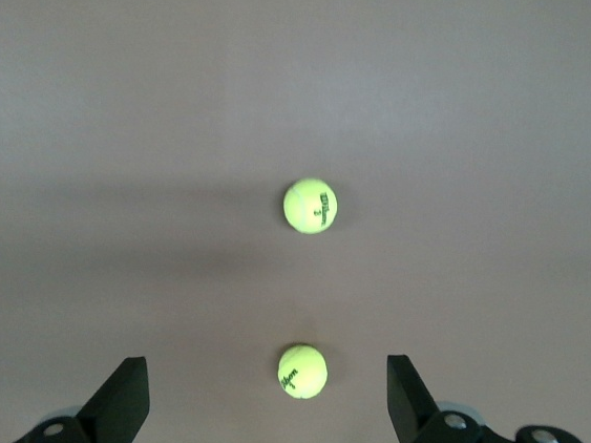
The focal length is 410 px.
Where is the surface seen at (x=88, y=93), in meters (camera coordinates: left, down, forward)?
(0.267, -0.165, 0.518)

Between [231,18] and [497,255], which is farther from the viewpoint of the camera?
[497,255]

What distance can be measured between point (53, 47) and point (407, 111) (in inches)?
18.17

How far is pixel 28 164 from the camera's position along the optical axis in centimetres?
53.4

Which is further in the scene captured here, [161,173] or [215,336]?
[215,336]

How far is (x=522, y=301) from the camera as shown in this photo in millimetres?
585

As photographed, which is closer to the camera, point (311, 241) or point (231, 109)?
point (231, 109)

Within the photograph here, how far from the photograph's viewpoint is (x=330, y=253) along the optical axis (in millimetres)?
566

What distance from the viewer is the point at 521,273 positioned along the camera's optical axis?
0.576m

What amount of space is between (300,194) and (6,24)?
42.6cm

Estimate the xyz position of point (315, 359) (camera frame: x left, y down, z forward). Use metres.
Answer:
(-0.027, 0.187, 0.554)

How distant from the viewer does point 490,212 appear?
55.7cm

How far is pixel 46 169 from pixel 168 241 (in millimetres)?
187

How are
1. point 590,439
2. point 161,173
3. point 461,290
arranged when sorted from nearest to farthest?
point 161,173 → point 461,290 → point 590,439

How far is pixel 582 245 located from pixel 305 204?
40.3 centimetres

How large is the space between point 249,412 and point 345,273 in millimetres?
260

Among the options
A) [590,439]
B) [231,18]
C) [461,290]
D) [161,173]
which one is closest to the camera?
[231,18]

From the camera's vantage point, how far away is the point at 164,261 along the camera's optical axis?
22.21 inches

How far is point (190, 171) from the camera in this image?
1.770 feet

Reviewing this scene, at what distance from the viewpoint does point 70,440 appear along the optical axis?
10.0 centimetres

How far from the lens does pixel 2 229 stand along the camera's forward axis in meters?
0.552

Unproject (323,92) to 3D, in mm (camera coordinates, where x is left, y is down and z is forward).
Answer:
(-37, -166, 522)

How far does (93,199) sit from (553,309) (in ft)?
2.190
